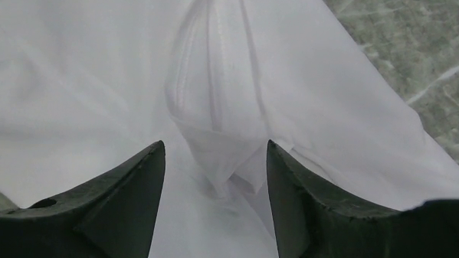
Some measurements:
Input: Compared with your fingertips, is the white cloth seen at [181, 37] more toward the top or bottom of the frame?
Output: The white cloth seen at [181, 37] is nearer the top of the frame than the fingertips.
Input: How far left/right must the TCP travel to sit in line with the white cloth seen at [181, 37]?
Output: Just about 2.4 centimetres left.
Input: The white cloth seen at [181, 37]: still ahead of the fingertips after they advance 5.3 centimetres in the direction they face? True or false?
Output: true
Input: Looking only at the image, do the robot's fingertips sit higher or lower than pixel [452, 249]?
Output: In the image, the robot's fingertips appear higher than pixel [452, 249].
